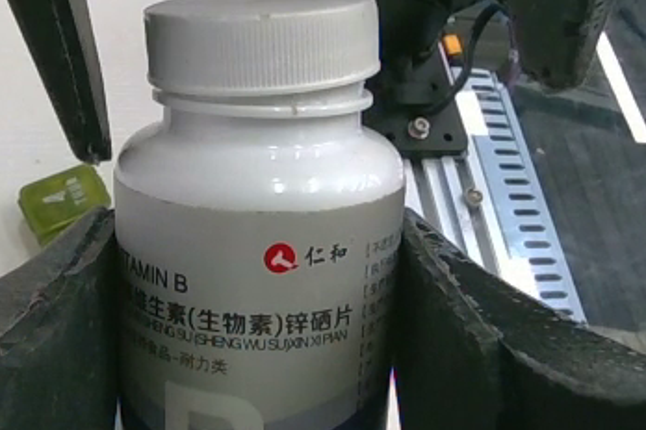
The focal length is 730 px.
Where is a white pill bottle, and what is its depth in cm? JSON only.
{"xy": [257, 199], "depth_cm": 10.6}
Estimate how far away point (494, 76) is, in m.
0.52
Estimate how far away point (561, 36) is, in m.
0.12
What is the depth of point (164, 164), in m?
0.11
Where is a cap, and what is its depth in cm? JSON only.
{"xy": [242, 41], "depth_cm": 10.6}
